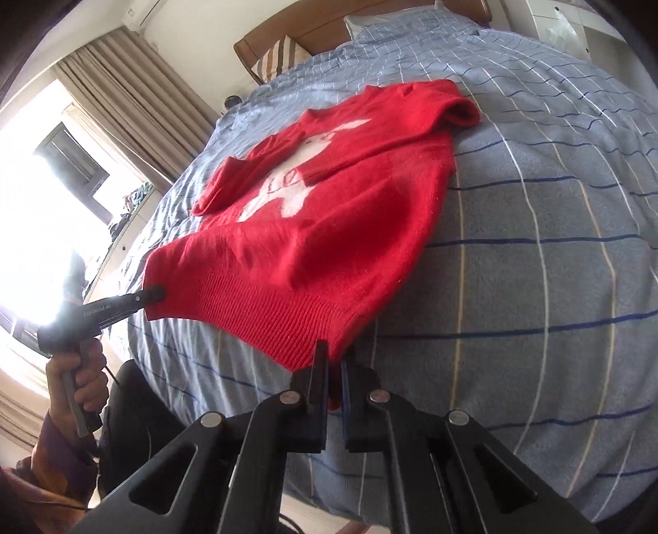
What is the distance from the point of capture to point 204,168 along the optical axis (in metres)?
0.625

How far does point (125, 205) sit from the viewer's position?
1.598m

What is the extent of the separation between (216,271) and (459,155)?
0.794ft

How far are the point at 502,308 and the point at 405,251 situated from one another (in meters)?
0.062

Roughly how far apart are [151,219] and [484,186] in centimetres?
99.6

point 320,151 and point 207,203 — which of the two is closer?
point 320,151

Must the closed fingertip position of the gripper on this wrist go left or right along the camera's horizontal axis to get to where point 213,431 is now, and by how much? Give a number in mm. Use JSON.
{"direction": "left", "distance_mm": 36}

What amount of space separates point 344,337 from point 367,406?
0.046m

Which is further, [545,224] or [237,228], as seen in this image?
[237,228]

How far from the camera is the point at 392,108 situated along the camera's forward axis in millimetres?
272

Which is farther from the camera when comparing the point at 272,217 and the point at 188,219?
the point at 188,219

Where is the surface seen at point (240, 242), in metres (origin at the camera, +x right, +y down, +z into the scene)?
(-0.080, -0.035, 0.210)

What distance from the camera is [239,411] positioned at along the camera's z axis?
0.192 metres

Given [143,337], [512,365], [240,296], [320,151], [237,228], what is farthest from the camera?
[143,337]

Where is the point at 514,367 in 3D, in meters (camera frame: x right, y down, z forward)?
(0.091, 0.043, 0.097)

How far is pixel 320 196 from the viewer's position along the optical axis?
214 millimetres

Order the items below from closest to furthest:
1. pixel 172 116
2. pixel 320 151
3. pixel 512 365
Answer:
pixel 512 365, pixel 320 151, pixel 172 116

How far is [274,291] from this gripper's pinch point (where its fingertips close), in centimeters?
6.9

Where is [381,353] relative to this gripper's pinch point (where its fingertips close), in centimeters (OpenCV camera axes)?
(2.7, 0.3, 0.7)

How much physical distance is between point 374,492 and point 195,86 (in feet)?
9.520

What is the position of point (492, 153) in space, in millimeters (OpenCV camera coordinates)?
(128, -103, 152)

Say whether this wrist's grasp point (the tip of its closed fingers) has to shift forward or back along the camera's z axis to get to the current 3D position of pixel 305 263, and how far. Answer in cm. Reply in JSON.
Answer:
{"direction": "forward", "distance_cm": 3.1}

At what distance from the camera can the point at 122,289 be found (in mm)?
537

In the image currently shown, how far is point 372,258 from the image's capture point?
0.488 feet

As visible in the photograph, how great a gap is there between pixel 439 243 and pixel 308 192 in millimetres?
141

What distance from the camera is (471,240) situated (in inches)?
5.10

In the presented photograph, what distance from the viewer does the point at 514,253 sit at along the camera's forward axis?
113 mm
